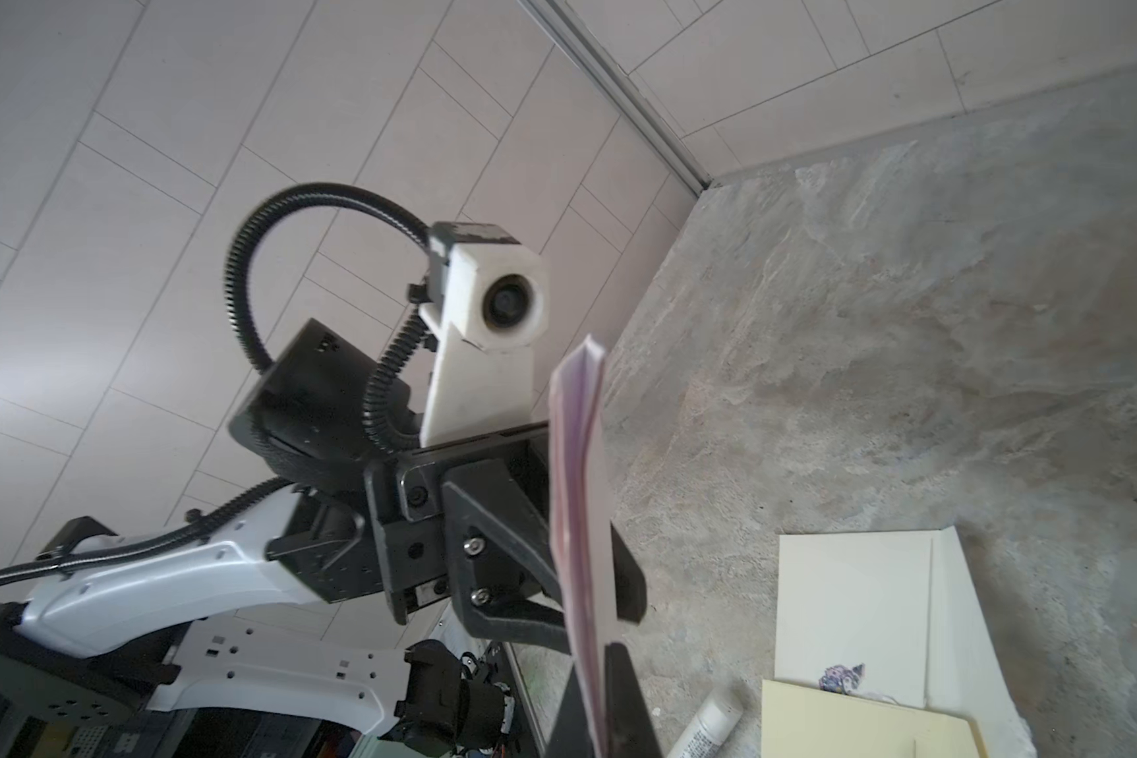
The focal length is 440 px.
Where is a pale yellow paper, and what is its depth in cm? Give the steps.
Location: (836, 739)
Edges: (762, 732), (971, 732)
Size in pixels = 971 - 762 = 209 px
Real size ≈ 12.5 cm
Depth = focal length · real size / size in pixels = 440 · 12.5 / 209 = 26.3 cm
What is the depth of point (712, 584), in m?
0.41
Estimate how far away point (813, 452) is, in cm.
38.6
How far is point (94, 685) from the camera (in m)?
0.31
